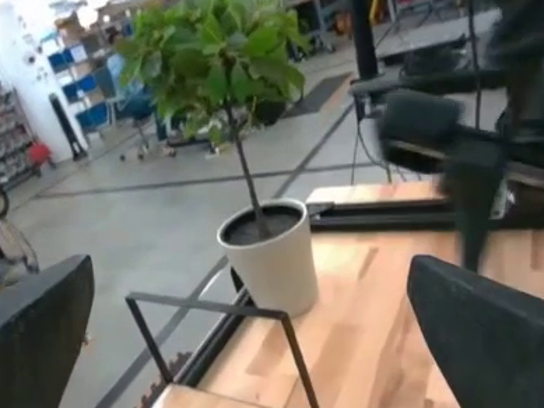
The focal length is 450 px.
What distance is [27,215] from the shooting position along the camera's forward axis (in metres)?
4.829

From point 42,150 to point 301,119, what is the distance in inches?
134.49

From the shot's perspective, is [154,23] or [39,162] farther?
[39,162]

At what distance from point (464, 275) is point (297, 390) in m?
0.501

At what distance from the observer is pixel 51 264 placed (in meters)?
3.549

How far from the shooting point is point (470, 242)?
0.790ft

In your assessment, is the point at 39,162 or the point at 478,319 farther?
the point at 39,162

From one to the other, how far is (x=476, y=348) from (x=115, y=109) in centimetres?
630.2

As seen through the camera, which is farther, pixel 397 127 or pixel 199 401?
pixel 199 401

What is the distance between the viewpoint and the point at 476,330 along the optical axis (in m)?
0.089

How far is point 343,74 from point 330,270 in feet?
19.731

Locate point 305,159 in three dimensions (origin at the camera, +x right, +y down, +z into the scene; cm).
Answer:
(27.5, -38.1, 397.2)

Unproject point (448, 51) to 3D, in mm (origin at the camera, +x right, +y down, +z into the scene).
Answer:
(401, -354, 1093)

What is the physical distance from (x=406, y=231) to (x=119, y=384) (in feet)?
5.752

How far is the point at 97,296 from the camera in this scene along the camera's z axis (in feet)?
9.413

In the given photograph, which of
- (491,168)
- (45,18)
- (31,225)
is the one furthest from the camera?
(45,18)

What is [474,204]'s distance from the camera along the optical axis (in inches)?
9.30

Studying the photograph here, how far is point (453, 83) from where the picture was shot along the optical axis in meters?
1.053

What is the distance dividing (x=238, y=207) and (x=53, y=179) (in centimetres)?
349.5

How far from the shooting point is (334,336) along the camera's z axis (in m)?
0.621

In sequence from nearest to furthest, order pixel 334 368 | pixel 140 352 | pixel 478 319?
1. pixel 478 319
2. pixel 334 368
3. pixel 140 352

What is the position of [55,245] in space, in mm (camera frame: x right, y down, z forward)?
(-1971, 378, 3907)

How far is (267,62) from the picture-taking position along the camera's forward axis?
1.650 feet
